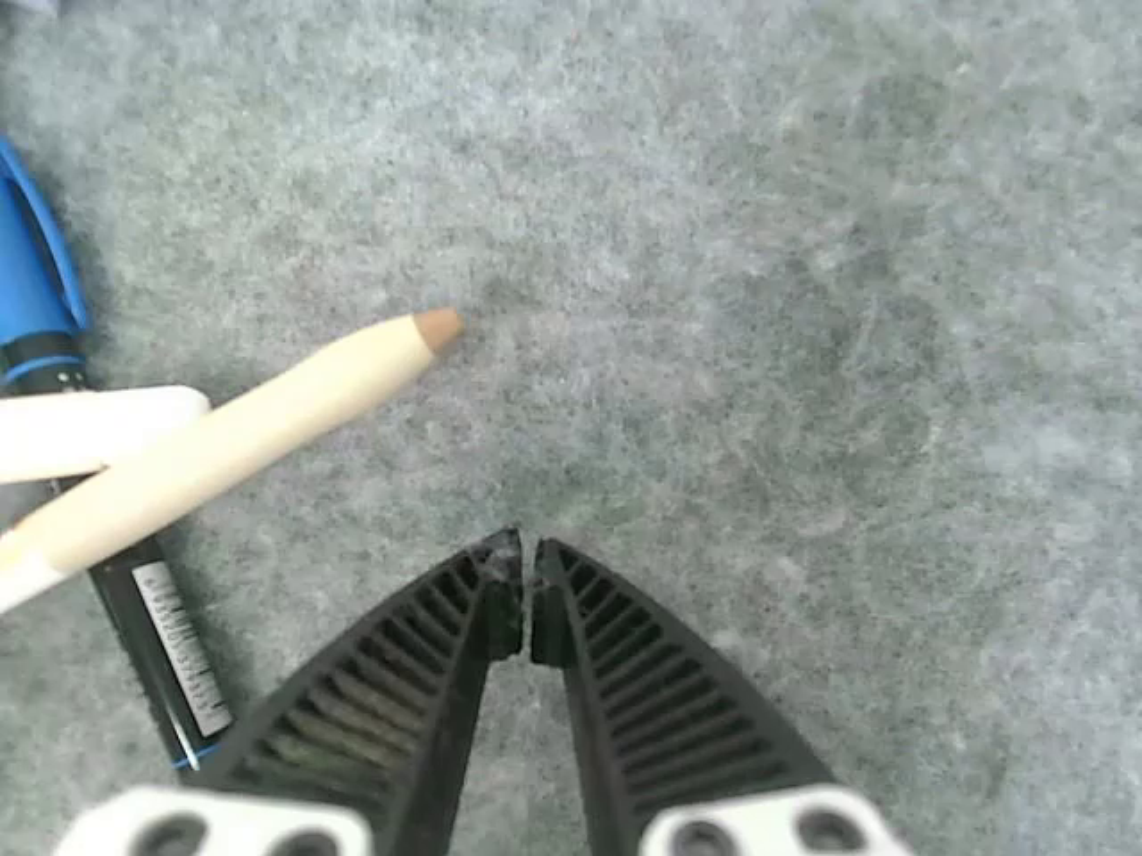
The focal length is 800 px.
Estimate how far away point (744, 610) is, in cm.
13.6
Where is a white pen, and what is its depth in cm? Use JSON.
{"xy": [90, 434], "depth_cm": 12.0}
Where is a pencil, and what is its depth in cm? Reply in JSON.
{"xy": [216, 448], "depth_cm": 11.5}
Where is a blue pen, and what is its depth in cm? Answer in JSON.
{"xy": [36, 268], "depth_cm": 12.9}
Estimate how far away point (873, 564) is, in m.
0.138
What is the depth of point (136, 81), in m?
0.142
